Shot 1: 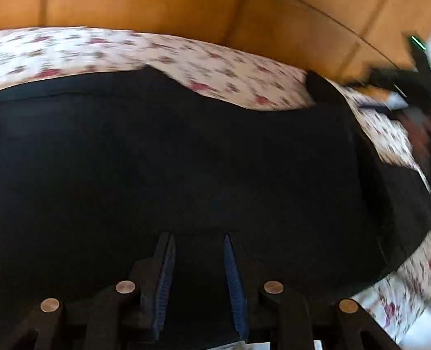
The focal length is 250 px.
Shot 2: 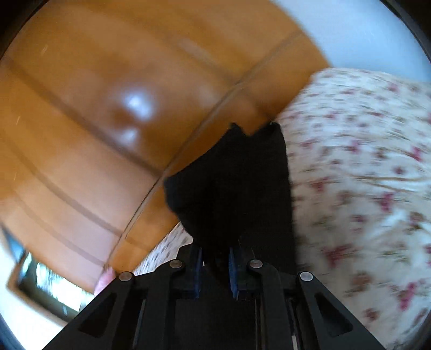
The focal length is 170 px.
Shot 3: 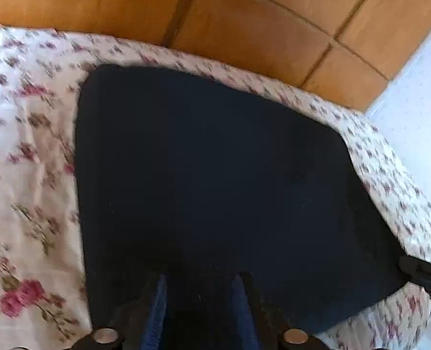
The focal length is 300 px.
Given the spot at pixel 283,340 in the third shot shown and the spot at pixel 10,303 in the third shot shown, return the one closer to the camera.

spot at pixel 283,340 in the third shot shown

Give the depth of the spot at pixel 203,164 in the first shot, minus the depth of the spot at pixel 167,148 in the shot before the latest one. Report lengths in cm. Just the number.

-29.3

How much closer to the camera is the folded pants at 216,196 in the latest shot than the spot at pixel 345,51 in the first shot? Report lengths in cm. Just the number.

32.2

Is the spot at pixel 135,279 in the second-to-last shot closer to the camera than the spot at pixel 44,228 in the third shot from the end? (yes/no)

yes

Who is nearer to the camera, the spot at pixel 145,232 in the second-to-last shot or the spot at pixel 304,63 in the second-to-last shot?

spot at pixel 304,63 in the second-to-last shot

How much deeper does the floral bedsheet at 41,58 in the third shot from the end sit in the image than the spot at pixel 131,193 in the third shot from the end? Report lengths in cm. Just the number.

7.1

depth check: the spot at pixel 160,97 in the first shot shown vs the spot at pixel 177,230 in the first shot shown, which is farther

spot at pixel 160,97 in the first shot shown

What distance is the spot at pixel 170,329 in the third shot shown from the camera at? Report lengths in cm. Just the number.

15.8

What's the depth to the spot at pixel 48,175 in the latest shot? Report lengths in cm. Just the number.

20.0

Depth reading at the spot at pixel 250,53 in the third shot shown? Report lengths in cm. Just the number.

60.2

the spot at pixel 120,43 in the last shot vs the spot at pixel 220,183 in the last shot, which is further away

spot at pixel 120,43 in the last shot

